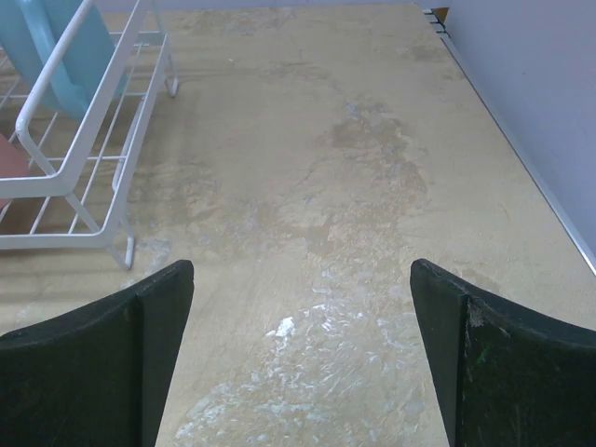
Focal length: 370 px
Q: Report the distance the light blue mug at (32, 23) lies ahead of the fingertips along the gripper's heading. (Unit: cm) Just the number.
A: 18.3
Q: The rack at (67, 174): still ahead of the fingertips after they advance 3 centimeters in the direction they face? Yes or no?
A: yes
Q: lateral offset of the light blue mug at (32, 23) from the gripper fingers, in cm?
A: 18.5 left
